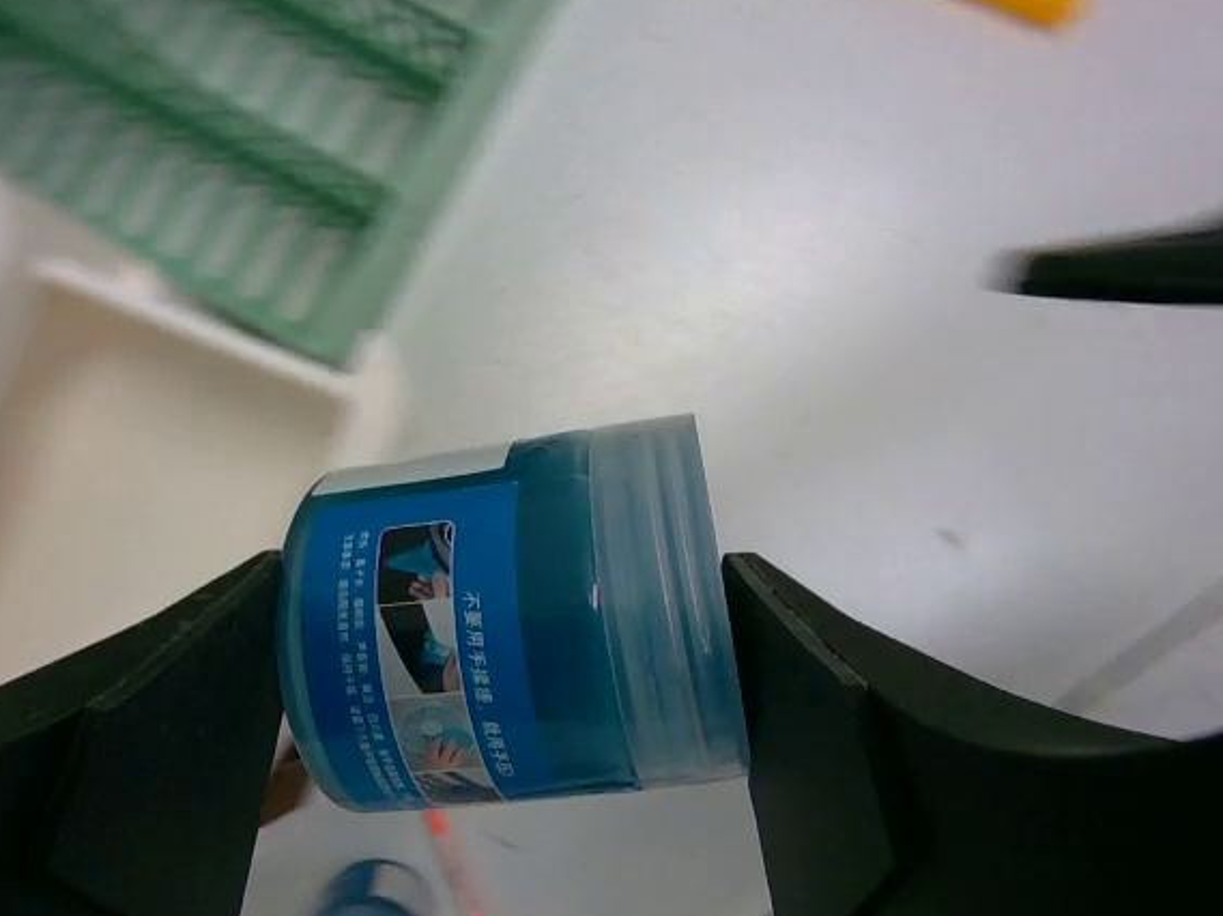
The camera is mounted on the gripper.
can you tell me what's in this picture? a black gripper is holding a blue plastic jar on its side above a pale surface, with a white bin and a green slatted basket off to the left.
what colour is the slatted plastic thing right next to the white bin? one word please green
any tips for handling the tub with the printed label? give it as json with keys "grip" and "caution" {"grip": "hold it by its sides with steady, moderate pressure", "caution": "don't squeeze too hard, and keep the lid from getting knocked loose"}
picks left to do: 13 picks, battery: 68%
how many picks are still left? there are 13 picks left.
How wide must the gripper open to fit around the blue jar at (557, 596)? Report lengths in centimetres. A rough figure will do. Approx. 7 centimeters.
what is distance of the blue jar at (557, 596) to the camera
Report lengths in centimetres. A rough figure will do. Approx. 12 centimeters.
